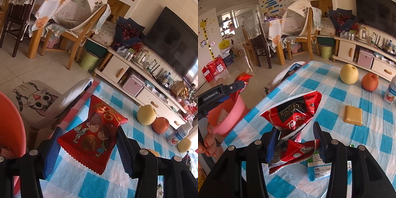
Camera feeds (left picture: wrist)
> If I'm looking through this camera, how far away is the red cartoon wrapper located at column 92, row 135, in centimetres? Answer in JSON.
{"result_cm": 10.6}
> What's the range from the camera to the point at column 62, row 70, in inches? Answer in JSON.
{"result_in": 52.1}
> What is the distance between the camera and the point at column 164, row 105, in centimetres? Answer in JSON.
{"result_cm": 149.5}
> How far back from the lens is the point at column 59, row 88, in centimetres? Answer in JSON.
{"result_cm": 107.5}
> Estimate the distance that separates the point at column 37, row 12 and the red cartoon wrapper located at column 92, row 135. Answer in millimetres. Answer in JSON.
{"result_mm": 1192}
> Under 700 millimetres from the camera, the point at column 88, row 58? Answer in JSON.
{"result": false}
